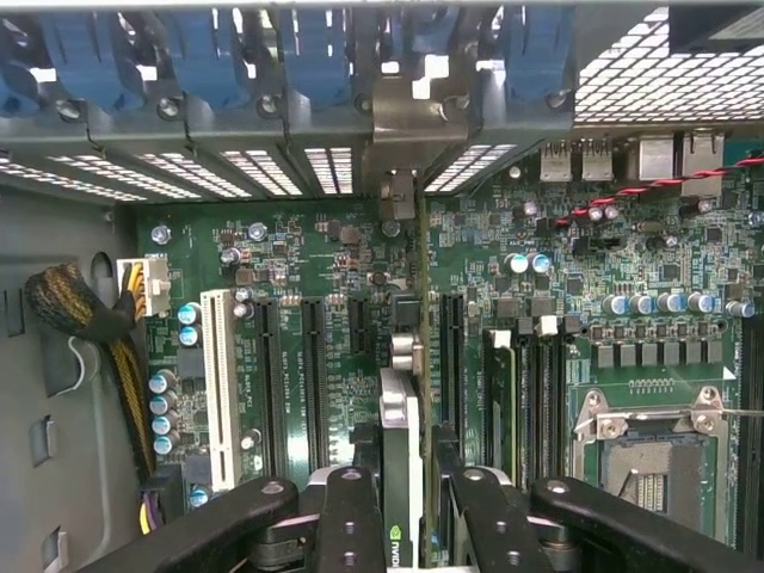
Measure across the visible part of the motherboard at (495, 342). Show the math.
Real size: about 27.9 cm
Edges: (147, 323), (742, 357)
Size in pixels = sqrt((742 - 147)^2 + (357 - 323)^2) = 596 px
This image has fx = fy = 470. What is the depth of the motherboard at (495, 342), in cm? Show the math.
Distance = focal length * real size / size in pixels = 470 * 27.9 / 596 = 22.0 cm
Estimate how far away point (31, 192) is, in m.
0.15
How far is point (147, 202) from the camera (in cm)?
19.9
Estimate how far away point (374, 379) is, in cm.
21.5
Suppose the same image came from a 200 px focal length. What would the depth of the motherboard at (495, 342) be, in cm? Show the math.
Distance = focal length * real size / size in pixels = 200 * 27.9 / 596 = 9.4 cm
